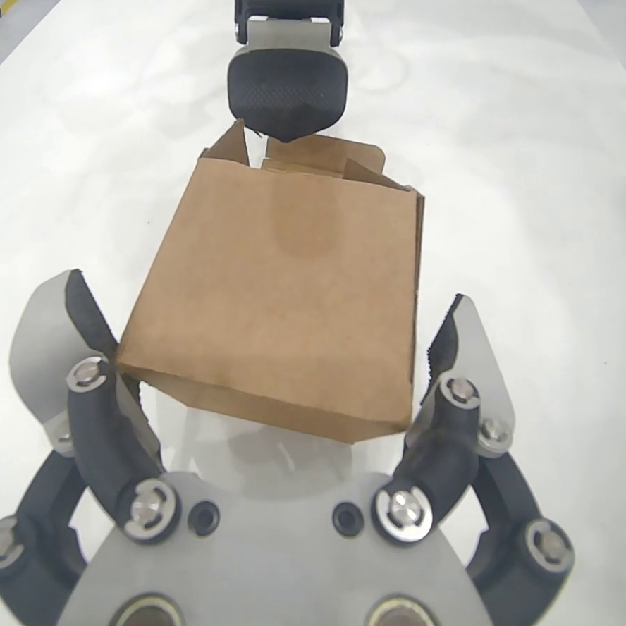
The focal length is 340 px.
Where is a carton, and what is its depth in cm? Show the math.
Location: (294, 242)
Opposite edges: (159, 247), (416, 307)
Span in the image = √((416 - 159)² + (307 - 247)²) = 264 px
Actual span ≈ 7.5 cm
Distance = focal length · actual span / span in the image = 340 · 7.5 / 264 = 9.7 cm
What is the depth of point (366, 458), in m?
0.150
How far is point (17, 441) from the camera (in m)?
0.154
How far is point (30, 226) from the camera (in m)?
0.213
